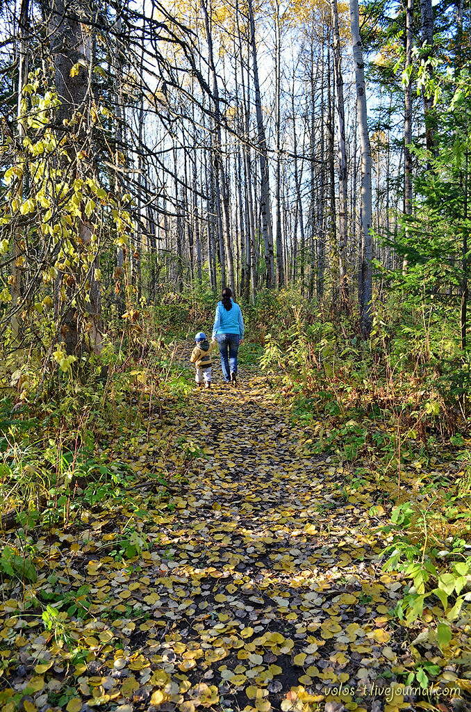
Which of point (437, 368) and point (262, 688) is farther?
point (437, 368)

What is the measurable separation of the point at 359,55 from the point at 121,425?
7474mm

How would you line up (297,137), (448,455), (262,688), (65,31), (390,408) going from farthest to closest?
(297,137) > (390,408) > (448,455) > (65,31) > (262,688)

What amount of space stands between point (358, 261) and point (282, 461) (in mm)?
10341

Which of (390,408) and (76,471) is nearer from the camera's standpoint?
(76,471)

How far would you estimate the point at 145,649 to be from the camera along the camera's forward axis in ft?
8.25

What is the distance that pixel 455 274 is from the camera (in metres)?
4.70

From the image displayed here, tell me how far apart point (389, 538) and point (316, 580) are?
2.46ft

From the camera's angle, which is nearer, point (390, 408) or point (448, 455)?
point (448, 455)

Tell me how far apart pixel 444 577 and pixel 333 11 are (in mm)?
12552

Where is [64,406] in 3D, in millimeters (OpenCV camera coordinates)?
(-1671, 492, 4020)

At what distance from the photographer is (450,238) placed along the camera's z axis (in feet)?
15.3

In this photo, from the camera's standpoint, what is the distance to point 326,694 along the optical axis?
219 cm

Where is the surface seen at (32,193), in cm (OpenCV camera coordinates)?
(-137, -110, 279)

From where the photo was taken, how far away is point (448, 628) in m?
2.08

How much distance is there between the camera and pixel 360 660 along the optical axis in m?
2.36

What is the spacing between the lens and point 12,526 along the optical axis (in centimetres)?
329

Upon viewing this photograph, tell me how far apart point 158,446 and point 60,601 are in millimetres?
2455

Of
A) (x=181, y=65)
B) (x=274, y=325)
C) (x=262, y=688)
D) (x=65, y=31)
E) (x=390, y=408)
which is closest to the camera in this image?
(x=262, y=688)

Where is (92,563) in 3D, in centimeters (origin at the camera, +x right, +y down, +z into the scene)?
(-109, 158, 315)

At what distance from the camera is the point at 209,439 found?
5789 mm

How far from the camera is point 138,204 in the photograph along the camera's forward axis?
331 centimetres

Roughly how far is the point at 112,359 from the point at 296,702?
3891mm
